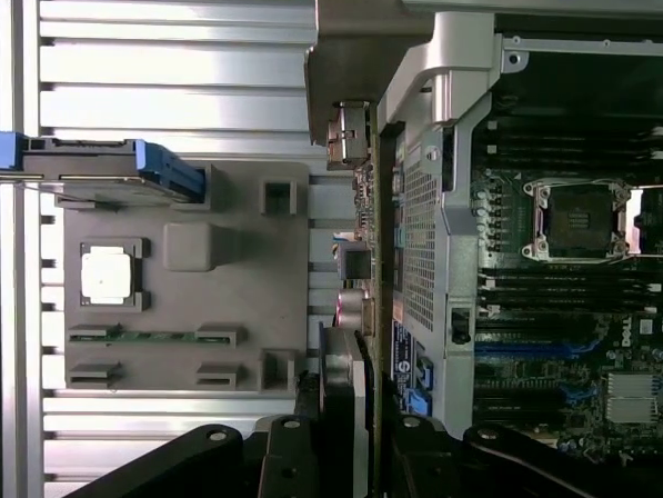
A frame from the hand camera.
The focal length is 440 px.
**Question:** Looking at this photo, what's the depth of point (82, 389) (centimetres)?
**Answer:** 39.4

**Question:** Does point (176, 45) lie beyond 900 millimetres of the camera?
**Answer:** no

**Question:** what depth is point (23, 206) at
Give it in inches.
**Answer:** 15.4

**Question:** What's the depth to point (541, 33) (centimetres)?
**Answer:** 23.7

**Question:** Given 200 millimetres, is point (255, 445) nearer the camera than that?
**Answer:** yes

